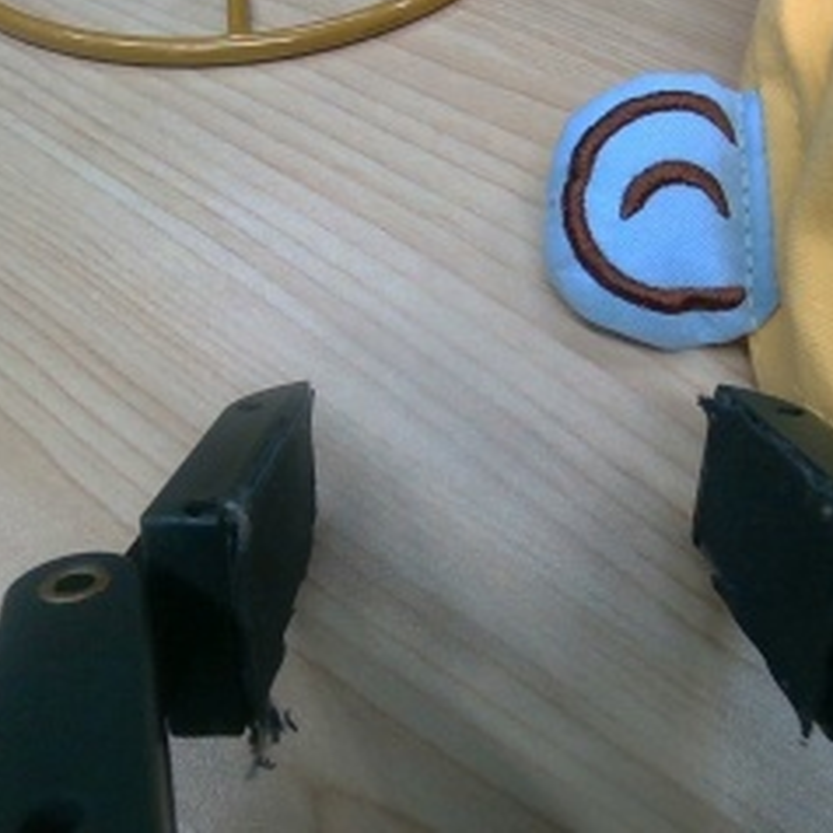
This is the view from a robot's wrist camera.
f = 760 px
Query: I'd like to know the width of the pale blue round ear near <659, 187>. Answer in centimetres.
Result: ~3.3 cm
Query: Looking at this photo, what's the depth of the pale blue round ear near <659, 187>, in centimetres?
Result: ~11.6 cm
